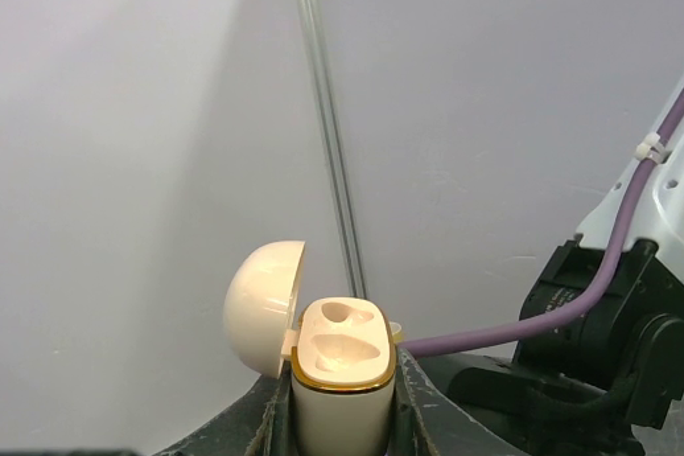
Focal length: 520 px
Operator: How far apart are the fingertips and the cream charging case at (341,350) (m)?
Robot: Distance from the claw tips to the cream charging case is estimated at 0.028 m.
